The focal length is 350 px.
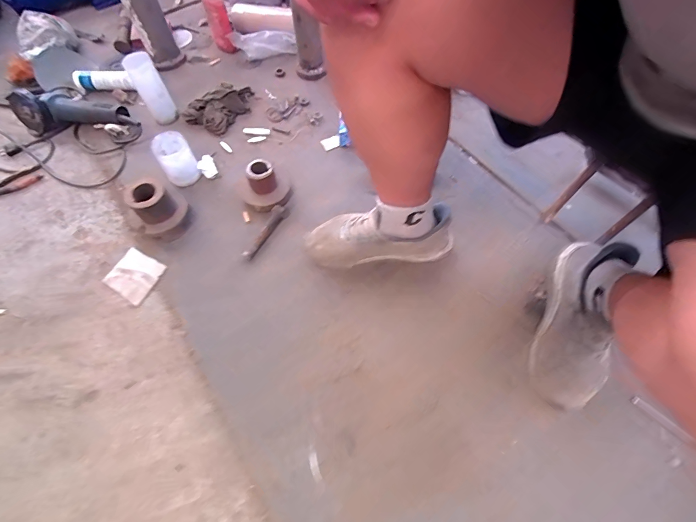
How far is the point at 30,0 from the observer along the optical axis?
4.292 feet

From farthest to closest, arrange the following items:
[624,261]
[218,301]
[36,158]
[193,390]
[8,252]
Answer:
[36,158]
[8,252]
[218,301]
[193,390]
[624,261]

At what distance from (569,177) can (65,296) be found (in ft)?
3.91

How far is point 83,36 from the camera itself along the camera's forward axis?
1.22 metres

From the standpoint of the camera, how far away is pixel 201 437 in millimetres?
604

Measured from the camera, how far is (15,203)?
34.31 inches

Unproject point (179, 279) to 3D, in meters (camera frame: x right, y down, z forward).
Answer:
(-0.363, 0.039, 0.751)

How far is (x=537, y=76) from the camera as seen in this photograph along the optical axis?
0.37 meters

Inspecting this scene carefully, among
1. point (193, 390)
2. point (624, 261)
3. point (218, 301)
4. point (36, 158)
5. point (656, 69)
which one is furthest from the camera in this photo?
point (36, 158)

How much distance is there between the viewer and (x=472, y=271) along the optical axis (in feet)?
2.46

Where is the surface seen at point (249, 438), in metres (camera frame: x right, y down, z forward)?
(-0.168, 0.303, 0.596)

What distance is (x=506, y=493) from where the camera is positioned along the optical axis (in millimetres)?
560

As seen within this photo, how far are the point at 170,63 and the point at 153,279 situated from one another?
783 mm

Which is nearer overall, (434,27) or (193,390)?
(434,27)

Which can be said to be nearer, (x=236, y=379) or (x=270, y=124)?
(x=236, y=379)

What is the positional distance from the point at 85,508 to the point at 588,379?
0.85 m

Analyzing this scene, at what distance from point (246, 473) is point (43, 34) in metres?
1.42

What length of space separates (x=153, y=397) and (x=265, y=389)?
0.674 feet

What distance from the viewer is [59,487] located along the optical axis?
57.2cm

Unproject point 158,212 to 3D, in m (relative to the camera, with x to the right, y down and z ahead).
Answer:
(-0.396, -0.101, 0.729)

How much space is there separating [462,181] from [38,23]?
1407 mm

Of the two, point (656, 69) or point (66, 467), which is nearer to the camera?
point (656, 69)

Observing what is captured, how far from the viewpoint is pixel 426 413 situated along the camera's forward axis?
612 mm
